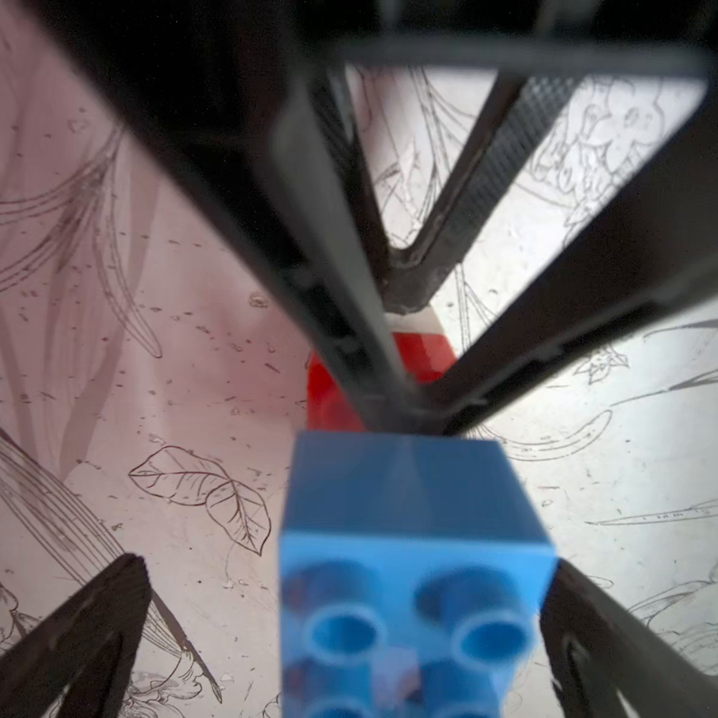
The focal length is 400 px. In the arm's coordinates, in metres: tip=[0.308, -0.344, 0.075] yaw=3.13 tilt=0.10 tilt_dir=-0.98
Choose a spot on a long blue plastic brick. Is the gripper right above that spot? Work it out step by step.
Long blue plastic brick: at (417, 551)
Spot straight below the gripper: (355, 427)
Offset right in the image ≈ 0.010 m
Offset up in the image ≈ 0.046 m (measured parallel to the ground, though from here the point appears below the landing spot)
Image right, in the arm's axes = (cos(yaw), sin(yaw)) = (cos(3.13), sin(3.13)) = (-1.000, 0.012)
Image up, in the arm's axes = (-sin(yaw), cos(yaw)) = (-0.012, -1.000)
Move = offset right × image right + offset up × image up = 0.010 × (-1.000, 0.012) + 0.046 × (-0.012, -1.000) = (-0.011, -0.046) m
Goal = tip + move = (0.308, -0.344) + (-0.011, -0.046) = (0.297, -0.390) m
Length of the move = √((-0.011)² + (-0.046)²) = 0.047 m
Lined up (within 0.02 m)? 0.047 ≥ 0.02, so no
